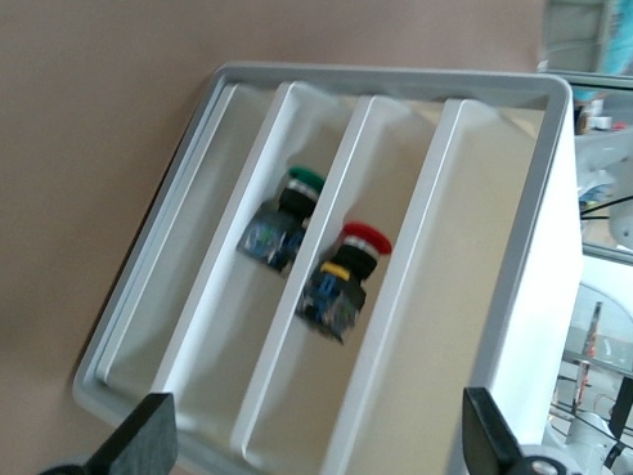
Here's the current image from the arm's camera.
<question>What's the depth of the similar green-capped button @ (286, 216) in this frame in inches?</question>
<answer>about 14.5 inches</answer>
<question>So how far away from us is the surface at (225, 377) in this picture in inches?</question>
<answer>about 14.0 inches</answer>
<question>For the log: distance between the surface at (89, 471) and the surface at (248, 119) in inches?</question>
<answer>about 13.5 inches</answer>
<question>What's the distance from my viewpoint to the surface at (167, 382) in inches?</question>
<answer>about 13.5 inches</answer>
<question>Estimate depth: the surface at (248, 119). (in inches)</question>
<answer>about 16.8 inches</answer>
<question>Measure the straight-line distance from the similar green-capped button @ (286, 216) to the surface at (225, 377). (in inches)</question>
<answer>about 4.7 inches</answer>
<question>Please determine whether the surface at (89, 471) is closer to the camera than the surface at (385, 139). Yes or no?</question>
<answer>yes</answer>
